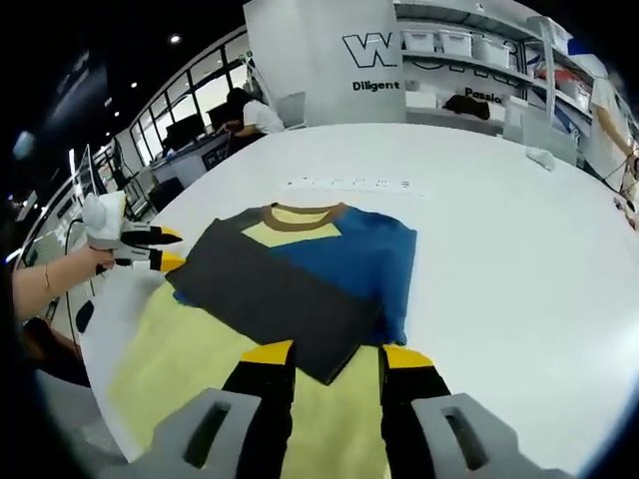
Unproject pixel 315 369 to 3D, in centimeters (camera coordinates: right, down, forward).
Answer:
(-1.2, 9.9, 15.1)

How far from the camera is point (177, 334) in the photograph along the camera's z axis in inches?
7.53

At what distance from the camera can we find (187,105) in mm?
2765

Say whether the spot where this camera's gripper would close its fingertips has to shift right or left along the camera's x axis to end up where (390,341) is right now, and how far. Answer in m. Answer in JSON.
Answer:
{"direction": "right", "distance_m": 0.037}

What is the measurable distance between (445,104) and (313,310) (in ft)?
6.924

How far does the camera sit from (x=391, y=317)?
0.163 meters

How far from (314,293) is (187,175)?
7.679ft

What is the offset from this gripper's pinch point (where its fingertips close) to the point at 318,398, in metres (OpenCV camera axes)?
(-0.020, 0.063, 0.007)

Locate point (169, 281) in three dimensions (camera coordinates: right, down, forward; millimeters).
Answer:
(-244, 51, 249)

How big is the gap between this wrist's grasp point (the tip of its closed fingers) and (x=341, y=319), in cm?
5.2

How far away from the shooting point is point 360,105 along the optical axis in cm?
201.1

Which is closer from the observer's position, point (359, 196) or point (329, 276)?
point (329, 276)

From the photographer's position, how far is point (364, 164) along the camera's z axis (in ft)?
1.426

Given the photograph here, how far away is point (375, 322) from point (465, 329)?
0.282 ft

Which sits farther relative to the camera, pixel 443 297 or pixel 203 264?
pixel 203 264

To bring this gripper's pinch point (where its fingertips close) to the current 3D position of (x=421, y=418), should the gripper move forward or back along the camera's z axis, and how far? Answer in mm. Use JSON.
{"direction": "back", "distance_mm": 84}

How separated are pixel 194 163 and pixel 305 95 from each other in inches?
50.82

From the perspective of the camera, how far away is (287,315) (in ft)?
0.630

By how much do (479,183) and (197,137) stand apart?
10.125ft

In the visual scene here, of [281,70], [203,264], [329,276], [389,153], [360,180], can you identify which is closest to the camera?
[329,276]

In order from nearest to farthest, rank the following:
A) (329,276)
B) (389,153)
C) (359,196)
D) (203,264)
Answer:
(329,276) < (203,264) < (359,196) < (389,153)

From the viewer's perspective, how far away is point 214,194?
0.483 m

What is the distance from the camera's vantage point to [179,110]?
9.358 ft

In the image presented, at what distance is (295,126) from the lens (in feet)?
5.754

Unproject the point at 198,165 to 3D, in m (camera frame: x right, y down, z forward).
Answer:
(-1.318, -0.836, 1.692)

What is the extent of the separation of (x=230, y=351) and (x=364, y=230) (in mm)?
210

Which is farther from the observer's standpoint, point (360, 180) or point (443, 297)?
point (360, 180)
